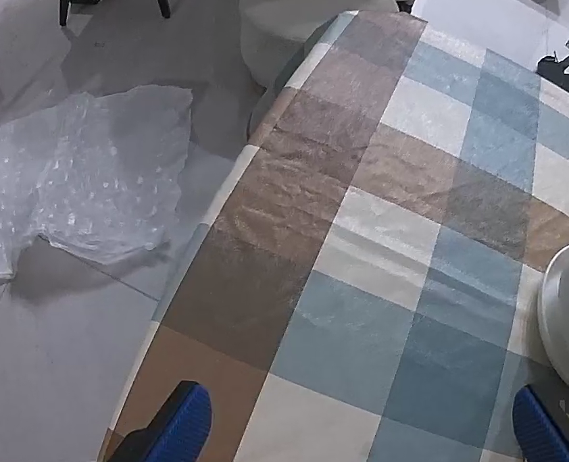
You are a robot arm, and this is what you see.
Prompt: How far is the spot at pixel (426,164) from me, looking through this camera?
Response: 27.4 cm

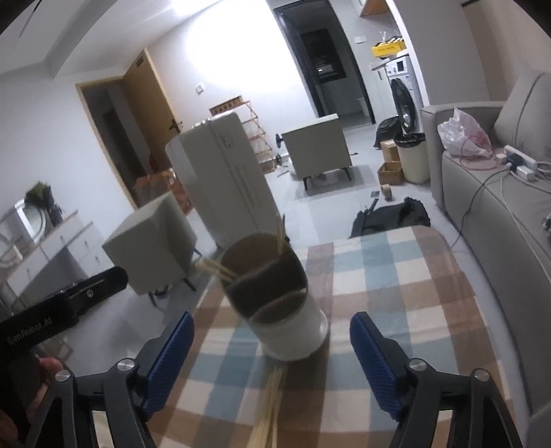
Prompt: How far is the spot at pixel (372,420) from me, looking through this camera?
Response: 21.2 cm

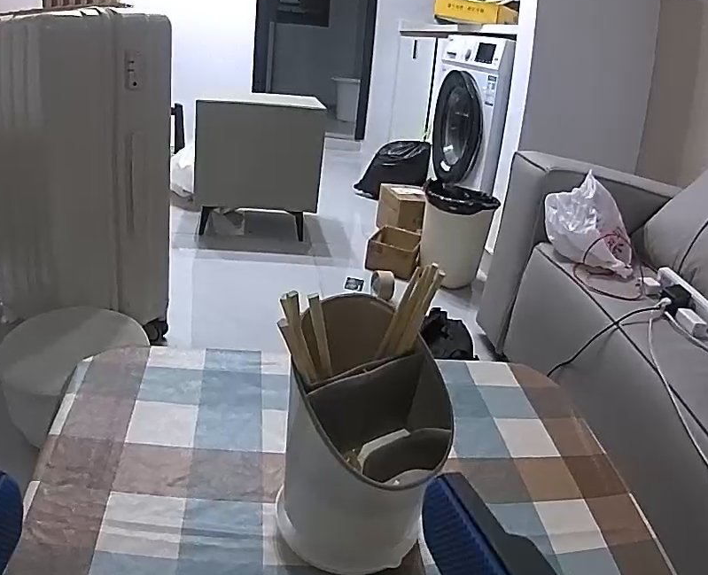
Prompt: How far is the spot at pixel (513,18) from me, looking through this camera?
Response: 194.4 cm

